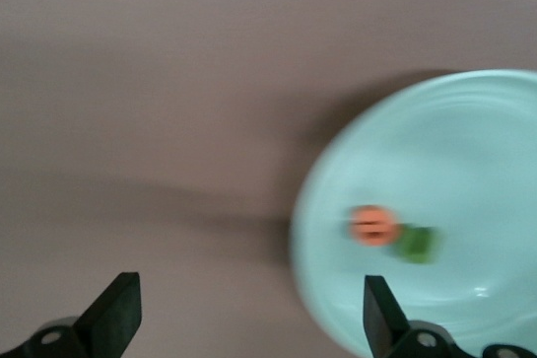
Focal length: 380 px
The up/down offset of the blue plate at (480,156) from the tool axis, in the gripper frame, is 5 cm up.
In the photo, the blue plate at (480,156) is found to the right of the gripper.
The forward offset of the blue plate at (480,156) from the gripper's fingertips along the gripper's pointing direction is 7 cm.
